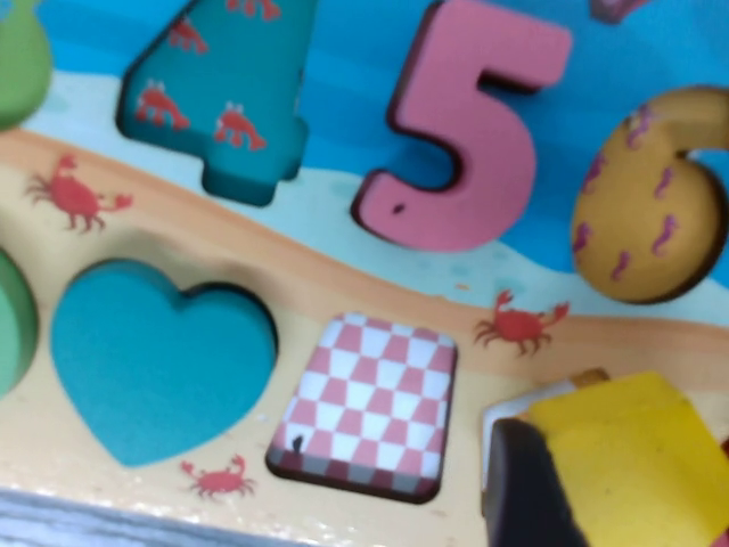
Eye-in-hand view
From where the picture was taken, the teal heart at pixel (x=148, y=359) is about 9.5 cm away.
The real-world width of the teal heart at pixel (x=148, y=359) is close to 2.8 cm.
